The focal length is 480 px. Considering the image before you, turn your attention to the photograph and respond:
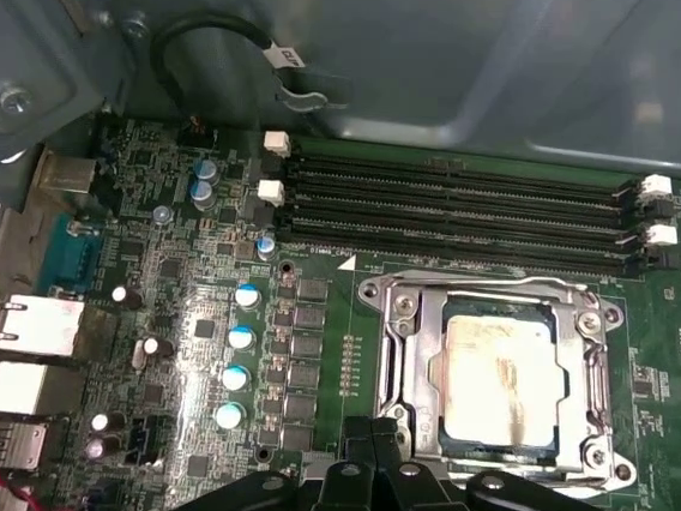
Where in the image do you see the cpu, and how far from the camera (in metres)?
(493, 370), 0.167 metres

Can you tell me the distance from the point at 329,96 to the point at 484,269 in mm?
89

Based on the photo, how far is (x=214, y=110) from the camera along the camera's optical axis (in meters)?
0.186

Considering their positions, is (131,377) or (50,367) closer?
(50,367)

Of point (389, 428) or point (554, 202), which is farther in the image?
point (554, 202)

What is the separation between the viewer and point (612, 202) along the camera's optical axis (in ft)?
0.634

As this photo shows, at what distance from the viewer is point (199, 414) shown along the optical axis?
0.163 meters

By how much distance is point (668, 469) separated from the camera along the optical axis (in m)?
0.169

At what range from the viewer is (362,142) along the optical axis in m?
0.198

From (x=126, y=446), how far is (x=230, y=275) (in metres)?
0.067

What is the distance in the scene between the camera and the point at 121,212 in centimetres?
18.2

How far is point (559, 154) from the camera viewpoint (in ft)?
0.642

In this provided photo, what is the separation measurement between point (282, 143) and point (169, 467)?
0.119 metres

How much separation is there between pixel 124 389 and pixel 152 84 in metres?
0.108

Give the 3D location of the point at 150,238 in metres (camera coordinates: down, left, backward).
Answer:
(-0.007, 0.072, -0.180)

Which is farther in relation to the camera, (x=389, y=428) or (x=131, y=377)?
(x=131, y=377)

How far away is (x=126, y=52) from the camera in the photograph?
14.9 centimetres

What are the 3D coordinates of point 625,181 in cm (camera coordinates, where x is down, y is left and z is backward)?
(-3.0, -11.4, -18.9)
